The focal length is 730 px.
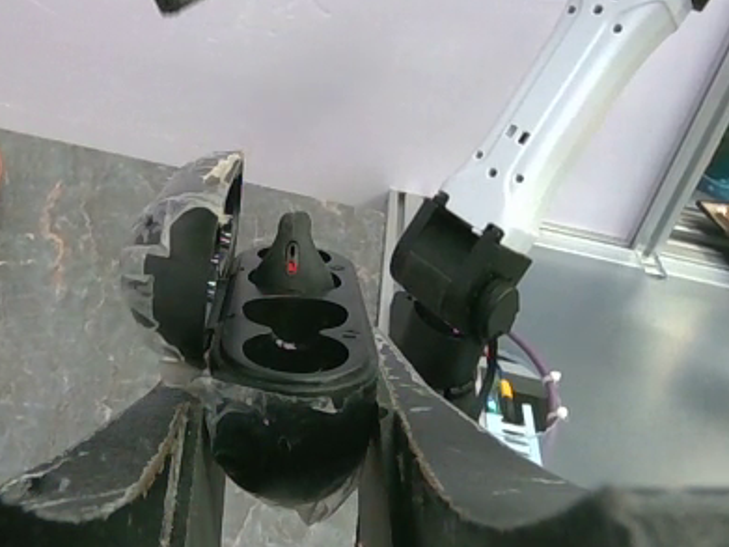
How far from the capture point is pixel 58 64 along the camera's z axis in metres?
0.774

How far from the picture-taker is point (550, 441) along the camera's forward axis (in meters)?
0.568

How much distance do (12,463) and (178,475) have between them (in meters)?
0.422

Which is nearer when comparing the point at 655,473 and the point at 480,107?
the point at 655,473

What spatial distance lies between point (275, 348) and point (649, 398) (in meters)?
0.587

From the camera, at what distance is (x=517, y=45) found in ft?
2.443

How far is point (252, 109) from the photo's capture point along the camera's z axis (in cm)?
79.2

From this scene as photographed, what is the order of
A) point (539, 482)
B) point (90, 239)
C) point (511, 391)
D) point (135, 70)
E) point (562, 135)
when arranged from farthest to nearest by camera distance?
point (135, 70)
point (90, 239)
point (511, 391)
point (562, 135)
point (539, 482)

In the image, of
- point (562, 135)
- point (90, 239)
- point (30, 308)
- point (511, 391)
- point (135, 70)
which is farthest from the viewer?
point (135, 70)

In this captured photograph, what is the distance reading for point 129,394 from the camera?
0.510m

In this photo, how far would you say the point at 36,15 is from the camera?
0.748 metres

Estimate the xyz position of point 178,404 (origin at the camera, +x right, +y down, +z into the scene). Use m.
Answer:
(-0.027, 0.019, 0.103)

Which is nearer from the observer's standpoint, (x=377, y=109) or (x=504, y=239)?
(x=504, y=239)

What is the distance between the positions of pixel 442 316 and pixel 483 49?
1.175 feet

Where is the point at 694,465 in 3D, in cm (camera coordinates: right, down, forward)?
(25.2, 14.7, 58.3)

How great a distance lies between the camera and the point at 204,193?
0.119 meters

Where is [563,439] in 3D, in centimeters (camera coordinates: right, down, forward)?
(15.1, 12.6, 57.3)

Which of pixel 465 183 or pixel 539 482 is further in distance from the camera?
pixel 465 183

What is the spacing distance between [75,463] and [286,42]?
2.365 ft

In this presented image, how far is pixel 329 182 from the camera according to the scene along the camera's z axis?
32.91 inches

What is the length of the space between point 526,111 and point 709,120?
37.6 centimetres

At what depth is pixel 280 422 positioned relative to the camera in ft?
0.348

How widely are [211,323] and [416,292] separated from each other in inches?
15.72
